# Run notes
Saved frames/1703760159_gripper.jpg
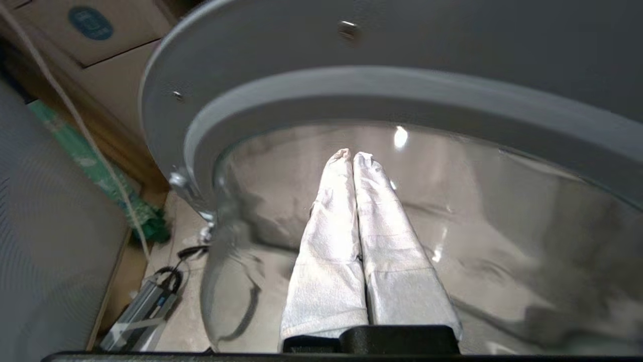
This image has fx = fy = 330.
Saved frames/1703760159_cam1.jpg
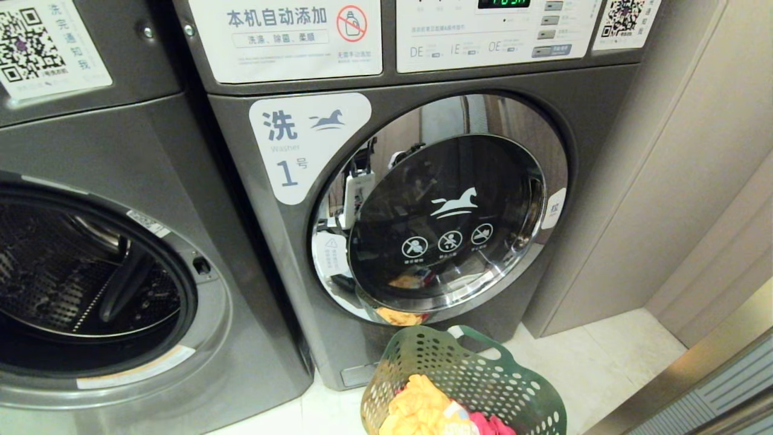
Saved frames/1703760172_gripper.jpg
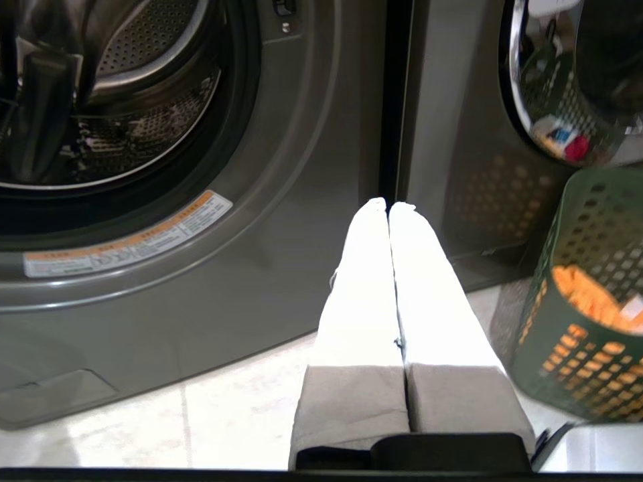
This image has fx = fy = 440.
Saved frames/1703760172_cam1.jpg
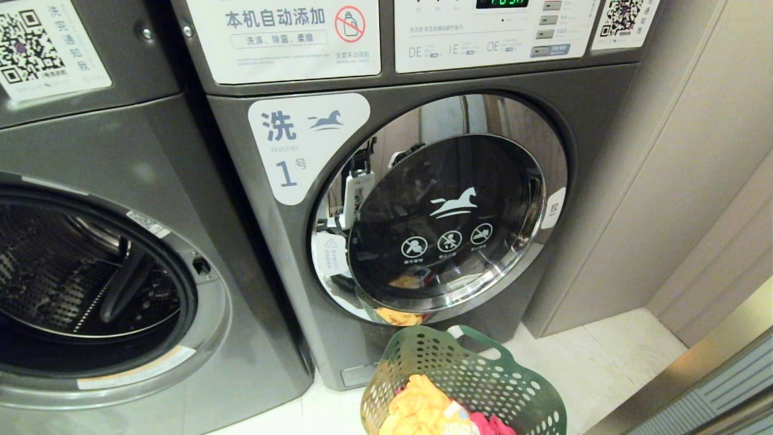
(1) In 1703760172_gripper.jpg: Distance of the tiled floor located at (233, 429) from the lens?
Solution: Roughly 716 millimetres.
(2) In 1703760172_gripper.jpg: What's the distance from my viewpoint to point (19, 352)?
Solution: Estimated at 570 millimetres.
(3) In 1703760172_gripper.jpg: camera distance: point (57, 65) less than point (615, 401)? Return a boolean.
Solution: false
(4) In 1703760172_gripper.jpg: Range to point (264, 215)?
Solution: That's 530 millimetres.
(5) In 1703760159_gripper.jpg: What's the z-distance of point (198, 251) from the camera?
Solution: The depth is 1071 millimetres.
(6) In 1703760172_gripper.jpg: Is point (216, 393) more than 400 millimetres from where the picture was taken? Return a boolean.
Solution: true
